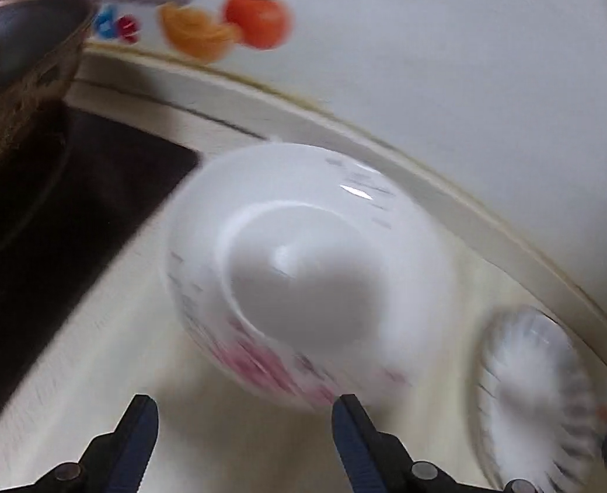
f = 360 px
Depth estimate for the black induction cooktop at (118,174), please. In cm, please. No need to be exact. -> ~27 centimeters.
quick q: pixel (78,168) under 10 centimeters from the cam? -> No.
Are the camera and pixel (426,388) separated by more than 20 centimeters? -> Yes.
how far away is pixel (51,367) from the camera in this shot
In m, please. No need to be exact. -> ~0.17 meters.
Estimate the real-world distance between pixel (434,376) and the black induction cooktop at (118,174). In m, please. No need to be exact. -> ~0.30 meters.
